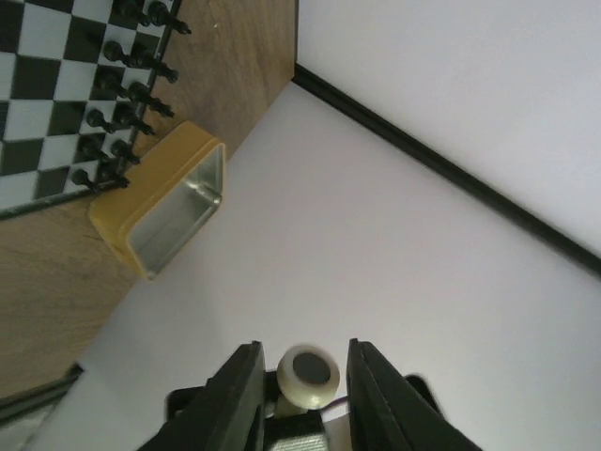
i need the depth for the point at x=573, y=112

49.8 cm from the camera.

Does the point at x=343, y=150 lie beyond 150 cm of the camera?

no

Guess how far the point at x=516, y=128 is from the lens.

Approximately 58.4 cm.

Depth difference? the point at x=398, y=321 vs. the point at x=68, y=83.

44.9 cm farther.

